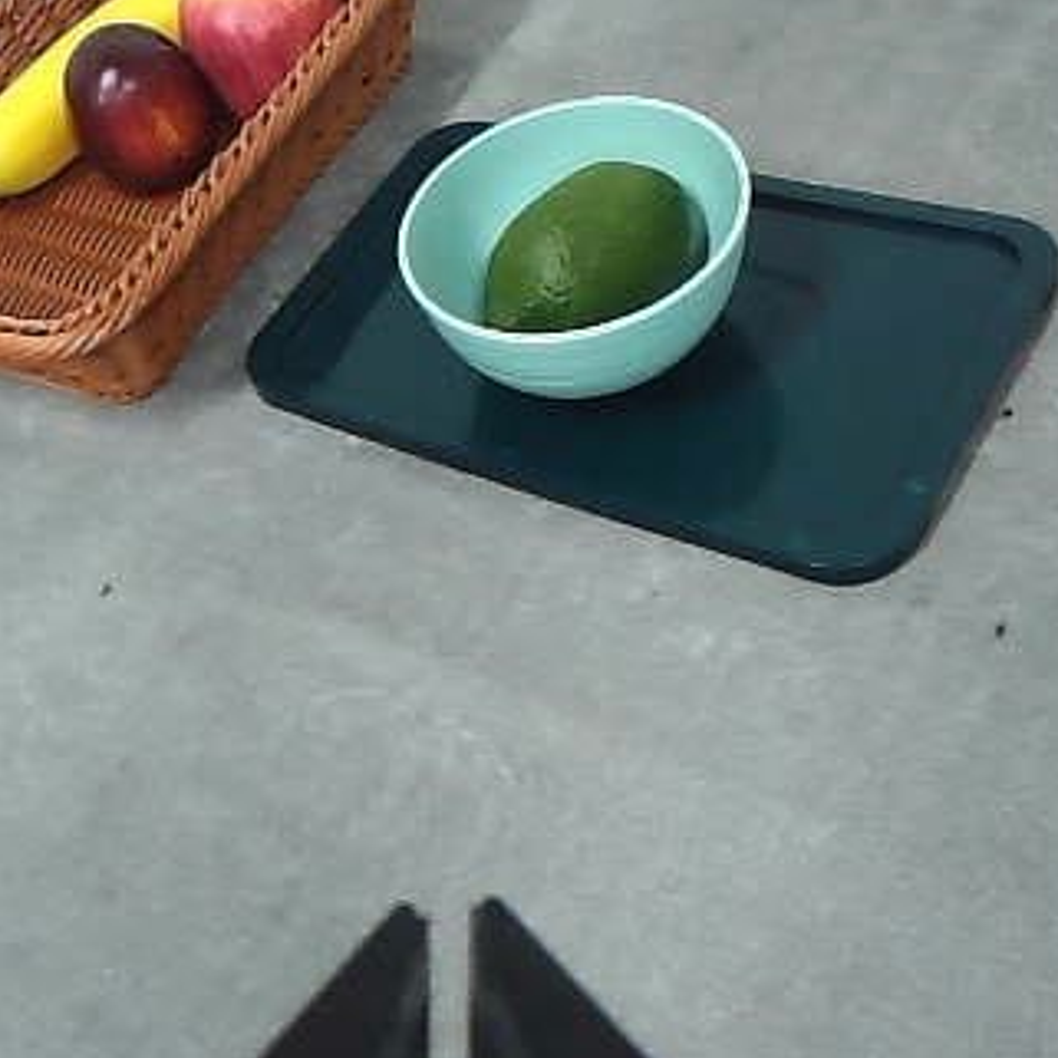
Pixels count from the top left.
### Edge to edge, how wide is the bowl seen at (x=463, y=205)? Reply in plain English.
It's about 0.118 meters across.

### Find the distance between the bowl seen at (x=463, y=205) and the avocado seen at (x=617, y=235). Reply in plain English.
~0.066 meters

